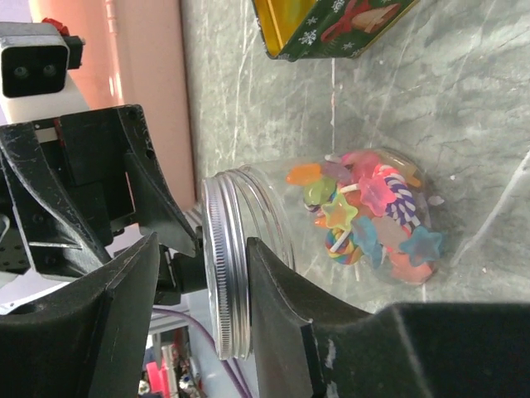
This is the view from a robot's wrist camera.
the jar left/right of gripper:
Right
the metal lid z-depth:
15 cm
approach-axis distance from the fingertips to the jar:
4 cm
